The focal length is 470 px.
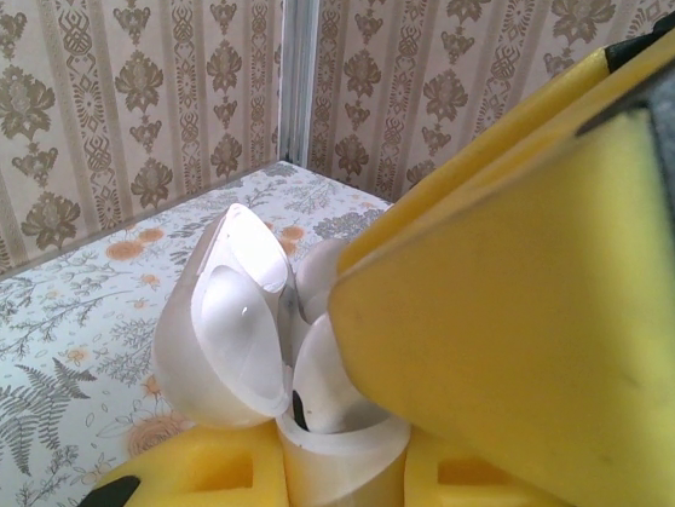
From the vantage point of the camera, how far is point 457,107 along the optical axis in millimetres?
668

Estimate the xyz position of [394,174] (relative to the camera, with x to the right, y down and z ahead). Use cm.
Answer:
(9.4, -12.9, 77.6)

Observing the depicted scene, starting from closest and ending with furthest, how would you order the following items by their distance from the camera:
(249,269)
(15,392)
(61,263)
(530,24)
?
(249,269) < (15,392) < (61,263) < (530,24)

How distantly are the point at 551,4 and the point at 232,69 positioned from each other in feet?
1.409

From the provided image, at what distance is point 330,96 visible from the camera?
0.782 meters

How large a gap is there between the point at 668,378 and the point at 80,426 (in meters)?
0.410

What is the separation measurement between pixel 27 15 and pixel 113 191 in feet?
0.707

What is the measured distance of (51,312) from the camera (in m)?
0.453

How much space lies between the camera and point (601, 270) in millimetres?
33

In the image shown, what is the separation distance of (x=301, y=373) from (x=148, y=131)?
61.5cm

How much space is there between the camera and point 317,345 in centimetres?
7.1

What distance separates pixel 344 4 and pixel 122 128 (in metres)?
0.374

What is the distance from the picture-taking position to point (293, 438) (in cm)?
6.5

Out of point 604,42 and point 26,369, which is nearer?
point 26,369

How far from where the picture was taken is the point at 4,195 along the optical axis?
1.607 feet

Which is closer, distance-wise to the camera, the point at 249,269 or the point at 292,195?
the point at 249,269

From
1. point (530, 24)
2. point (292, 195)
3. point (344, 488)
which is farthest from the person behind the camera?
point (292, 195)

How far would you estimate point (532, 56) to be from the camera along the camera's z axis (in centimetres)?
58.6

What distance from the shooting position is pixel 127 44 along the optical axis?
1.767ft

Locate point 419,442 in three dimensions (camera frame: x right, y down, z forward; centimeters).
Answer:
(1.2, 2.8, 7.0)

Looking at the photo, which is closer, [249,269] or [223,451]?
[223,451]

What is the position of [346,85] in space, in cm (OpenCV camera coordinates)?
(1.5, -27.1, 75.6)

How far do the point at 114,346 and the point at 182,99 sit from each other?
1.175 ft
